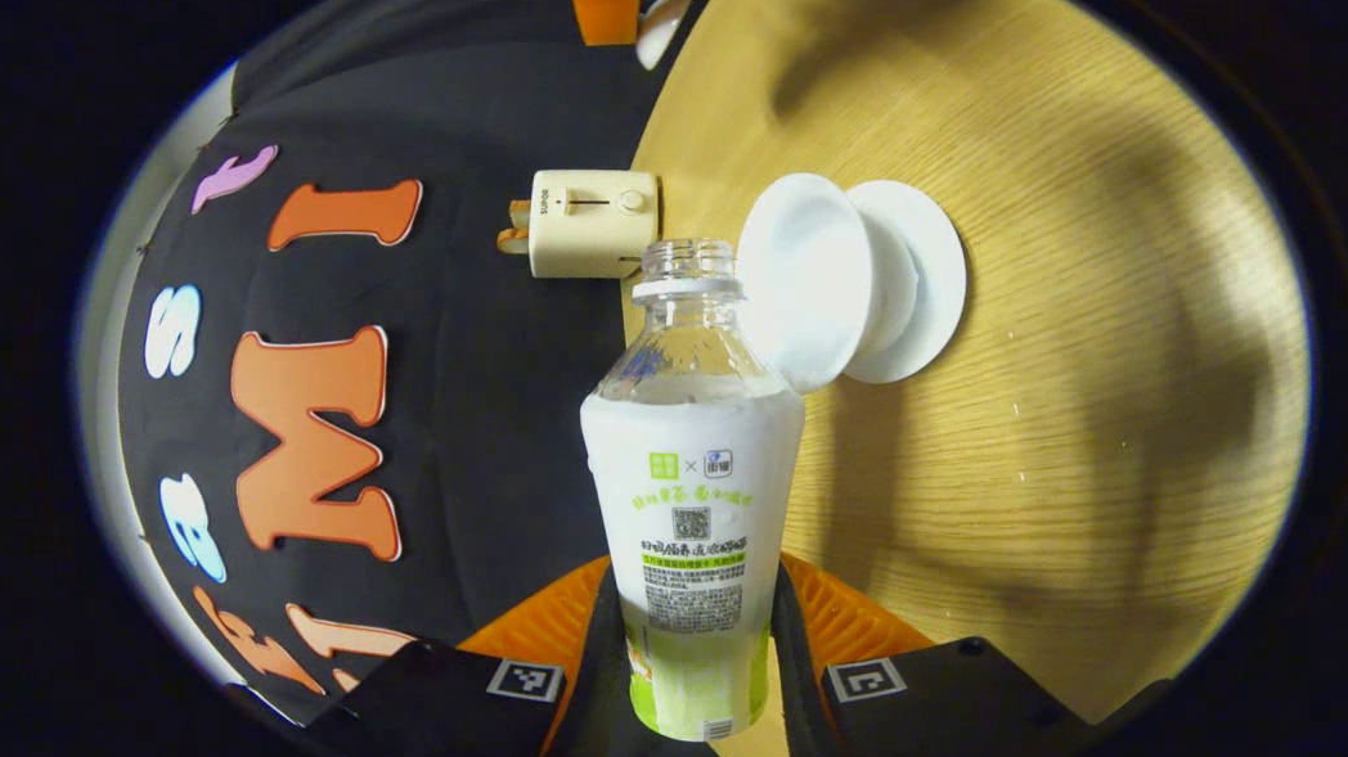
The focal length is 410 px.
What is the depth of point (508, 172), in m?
0.57
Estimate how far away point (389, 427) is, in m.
0.51
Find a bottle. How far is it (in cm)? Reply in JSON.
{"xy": [695, 415], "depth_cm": 8.4}
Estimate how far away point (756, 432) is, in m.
0.09
